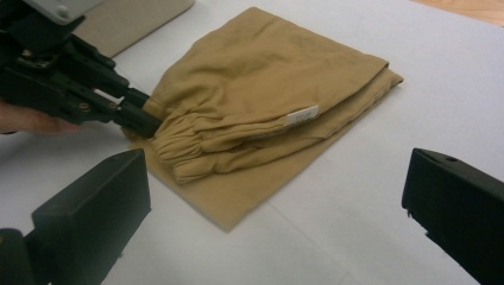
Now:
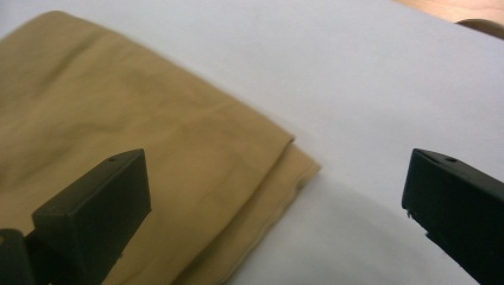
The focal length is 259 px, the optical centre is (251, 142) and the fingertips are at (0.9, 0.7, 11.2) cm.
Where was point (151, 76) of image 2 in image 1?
[306, 38]
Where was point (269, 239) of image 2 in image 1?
[365, 117]
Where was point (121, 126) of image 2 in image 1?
[290, 59]
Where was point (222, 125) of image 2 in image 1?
[348, 59]
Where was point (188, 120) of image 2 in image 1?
[328, 57]
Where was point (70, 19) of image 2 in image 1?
[262, 11]
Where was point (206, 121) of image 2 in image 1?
[338, 57]
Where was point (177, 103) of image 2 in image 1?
[321, 50]
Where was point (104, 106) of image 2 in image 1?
[282, 49]
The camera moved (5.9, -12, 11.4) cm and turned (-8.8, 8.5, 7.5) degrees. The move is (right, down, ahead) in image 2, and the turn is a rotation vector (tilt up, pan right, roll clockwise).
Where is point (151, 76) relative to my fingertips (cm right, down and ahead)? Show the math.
Same point in image 1: (306, 38)
Lens distortion: small
Corrected for the turn = (306, 38) rotated by (8.8, -8.5, -7.5) degrees = (252, -14)
Parallax in x = 252 - 151 = 101 px
Pixels from centre = 252 - 251 = 1 px
Depth = (focal length · move right - pixels from centre · move ahead) / parallax = (259 · 5.9 - 1 · 11.4) / 101 = (1528.1 - 11.4) / 101 = 1516.7 / 101 = 15.0 cm
Right of the camera = (x - centre x) · depth / focal length = (151 - 251) · 15.0 / 259 = -5.8 cm
Down from the camera = (y - centre y) · depth / focal length = (76 - 142) · 15.0 / 259 = -3.8 cm
From the fingertips = (right, down, depth) - fingertips = (-5.8, -3.8, 15.0) - (0.9, 0.7, 11.2) = (-6.7, -4.5, 3.8) cm
Between the fingers? no
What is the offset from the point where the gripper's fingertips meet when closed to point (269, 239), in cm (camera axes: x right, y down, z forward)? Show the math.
Same point in image 1: (365, 117)
Lens distortion: small
Corrected for the turn = (365, 117) rotated by (8.8, -8.5, -7.5) degrees = (318, 66)
Parallax in y = 66 - 239 = -173 px
Pixels from centre = 66 - 142 = -76 px
Depth = (focal length · move down - pixels from centre · move ahead) / parallax = (259 · (-12) - (-76) · 11.4) / (-173) = (-3108 - (-866.4)) / (-173) = -2241.6 / (-173) = 13.0 cm
Right of the camera = (x - centre x) · depth / focal length = (269 - 251) · 13.0 / 259 = 0.9 cm
Down from the camera = (y - centre y) · depth / focal length = (239 - 142) · 13.0 / 259 = 4.9 cm
From the fingertips = (right, down, depth) - fingertips = (0.9, 4.9, 13.0) - (0.9, 0.7, 11.2) = (0.0, 4.2, 1.8) cm
Between the fingers? no
